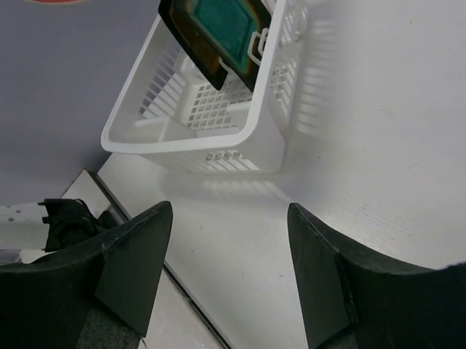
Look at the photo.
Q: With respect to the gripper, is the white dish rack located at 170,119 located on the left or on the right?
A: left
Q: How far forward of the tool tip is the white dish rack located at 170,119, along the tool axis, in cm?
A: 29.9 centimetres
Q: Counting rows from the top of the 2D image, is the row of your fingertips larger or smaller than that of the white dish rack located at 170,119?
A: larger
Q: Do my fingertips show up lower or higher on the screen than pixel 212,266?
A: higher
